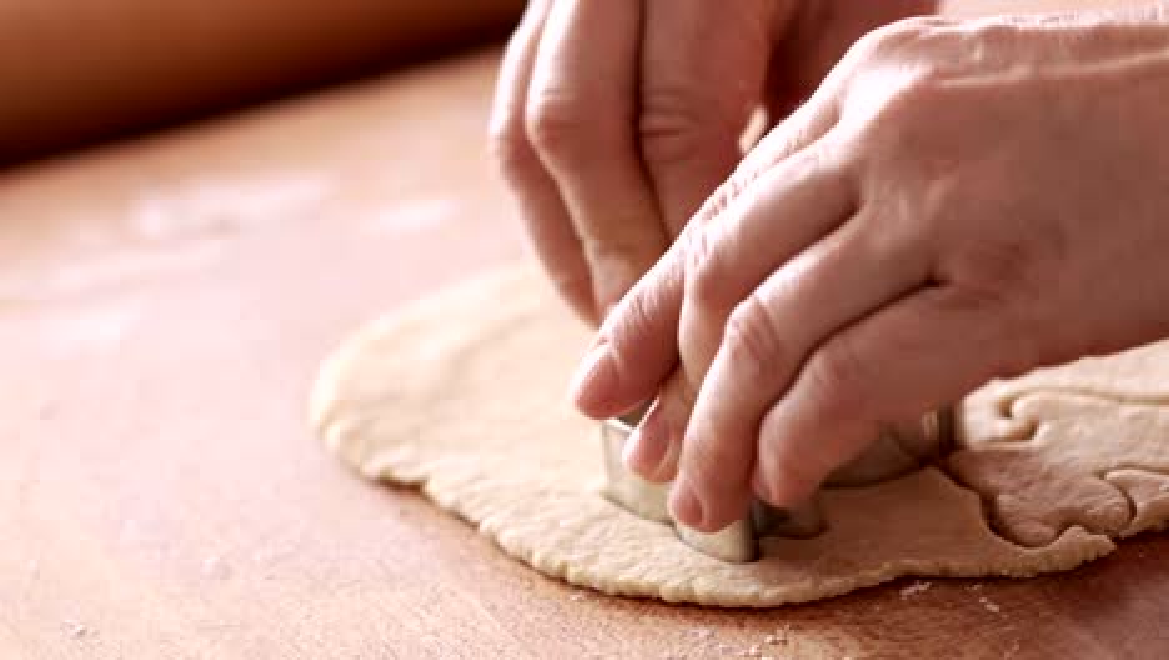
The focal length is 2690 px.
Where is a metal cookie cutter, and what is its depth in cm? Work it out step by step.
Position in the image: (760, 513)
Opposite edges: (605, 496), (940, 451)
Size in pixels = √((940 − 605)² + (496 − 451)²) = 338 px
Actual size ≈ 7.0 cm
Distance from the camera = focal length × actual size ÷ size in pixels = 2690 × 7.0 ÷ 338 = 55.7 cm
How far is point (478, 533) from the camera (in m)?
0.57
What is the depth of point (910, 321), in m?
0.46
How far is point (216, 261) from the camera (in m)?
0.73
